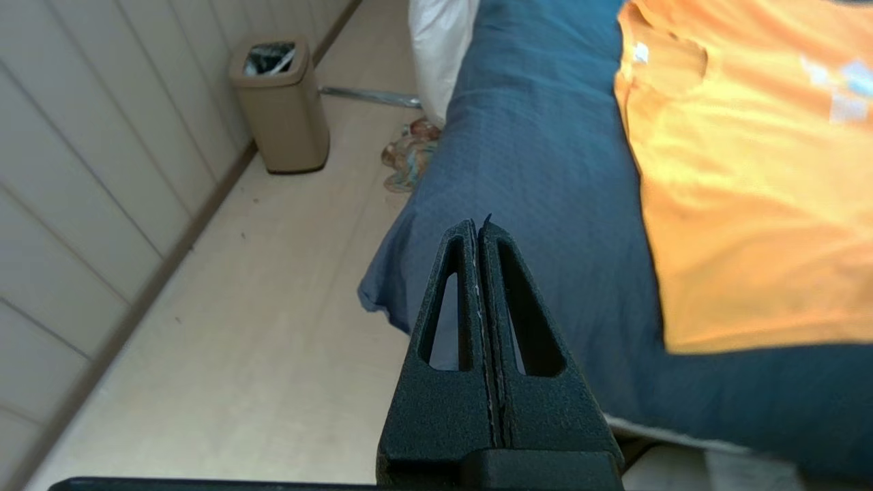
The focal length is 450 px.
Operator: Find the true width of the waste bin. Use inches. Digits only.
Robot: 6.9
Operator: What's the depth of the waste bin in this frame? Use inches. Digits only.
Robot: 41.1
Operator: Next: overall length of the waste bin. Use inches. Digits only.
Robot: 12.8
Operator: In three-dimensional space, how far apart are the waste bin near (x=271, y=62) and the small white label near (x=641, y=50)? Use inches. Digits only.
Robot: 34.6
